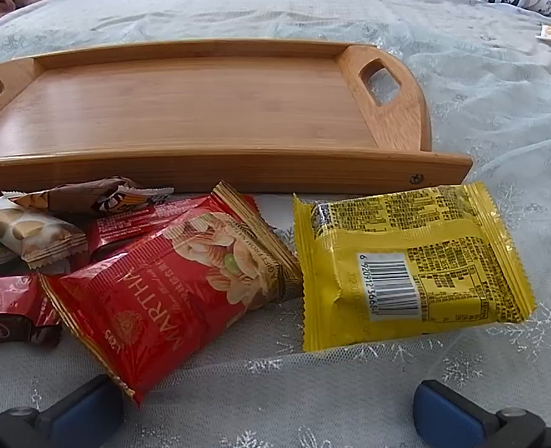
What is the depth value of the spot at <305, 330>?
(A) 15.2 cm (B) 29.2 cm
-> A
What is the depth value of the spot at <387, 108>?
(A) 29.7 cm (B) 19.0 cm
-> A
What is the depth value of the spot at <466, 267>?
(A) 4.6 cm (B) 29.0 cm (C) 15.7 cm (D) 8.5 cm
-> C
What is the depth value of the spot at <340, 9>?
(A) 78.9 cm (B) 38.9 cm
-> A
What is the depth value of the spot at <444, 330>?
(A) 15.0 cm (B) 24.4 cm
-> A
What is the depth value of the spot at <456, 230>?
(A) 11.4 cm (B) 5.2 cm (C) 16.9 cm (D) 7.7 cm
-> C
